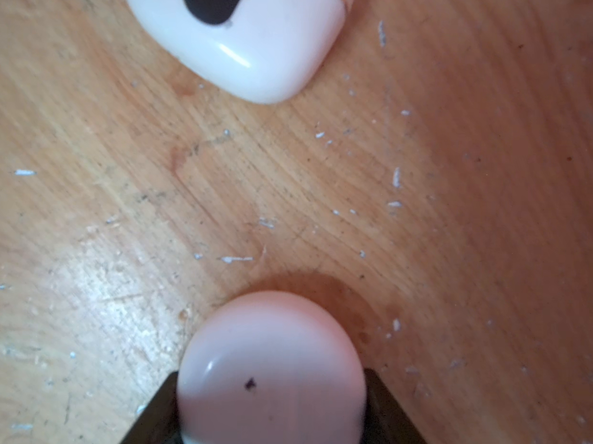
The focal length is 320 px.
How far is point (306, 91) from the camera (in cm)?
9.5
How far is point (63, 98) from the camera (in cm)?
9.4
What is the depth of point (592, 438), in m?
0.10
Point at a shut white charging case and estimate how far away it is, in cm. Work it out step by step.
Location: (240, 10)
Endpoints: (134, 15), (347, 15)
Size in the image = 347 - 134 = 213 px
Real size ≈ 5.2 cm
Depth = focal length × real size / size in the image = 320 × 5.2 / 213 = 7.8 cm
